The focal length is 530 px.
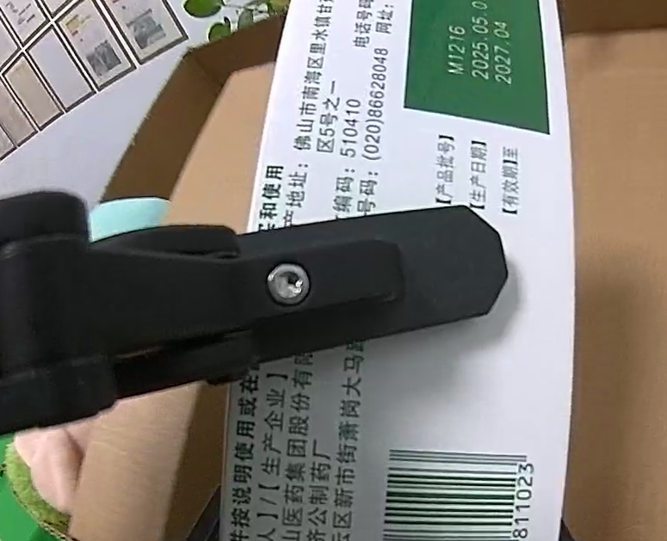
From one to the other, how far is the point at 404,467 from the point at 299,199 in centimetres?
5.2

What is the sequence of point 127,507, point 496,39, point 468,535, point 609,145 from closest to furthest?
point 468,535 → point 496,39 → point 127,507 → point 609,145

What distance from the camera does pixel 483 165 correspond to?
10.0cm

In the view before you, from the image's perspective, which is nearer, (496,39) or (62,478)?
(496,39)

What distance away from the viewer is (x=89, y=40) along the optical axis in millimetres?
1389

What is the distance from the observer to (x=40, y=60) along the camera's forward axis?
1503 millimetres

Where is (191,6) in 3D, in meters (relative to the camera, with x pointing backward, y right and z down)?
(-0.810, -0.249, -0.463)

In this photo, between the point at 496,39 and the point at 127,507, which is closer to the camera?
the point at 496,39

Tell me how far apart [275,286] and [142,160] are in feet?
0.99

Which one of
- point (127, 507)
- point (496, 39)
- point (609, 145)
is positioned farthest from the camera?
point (609, 145)

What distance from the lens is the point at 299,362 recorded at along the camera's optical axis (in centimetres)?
9.0

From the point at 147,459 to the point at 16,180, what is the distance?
2.37m

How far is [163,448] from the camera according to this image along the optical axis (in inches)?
7.26

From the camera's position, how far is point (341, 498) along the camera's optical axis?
8.6 centimetres

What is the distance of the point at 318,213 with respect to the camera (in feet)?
0.31

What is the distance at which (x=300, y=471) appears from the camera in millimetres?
86

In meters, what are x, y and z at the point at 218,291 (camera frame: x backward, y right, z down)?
(-0.069, -0.015, 0.003)

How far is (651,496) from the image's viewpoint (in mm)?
153

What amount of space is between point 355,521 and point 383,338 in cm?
3.3

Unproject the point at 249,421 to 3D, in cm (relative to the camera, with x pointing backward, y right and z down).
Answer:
(-8.8, -1.5, 2.6)

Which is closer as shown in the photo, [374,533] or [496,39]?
[374,533]

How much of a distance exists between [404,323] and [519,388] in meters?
0.03
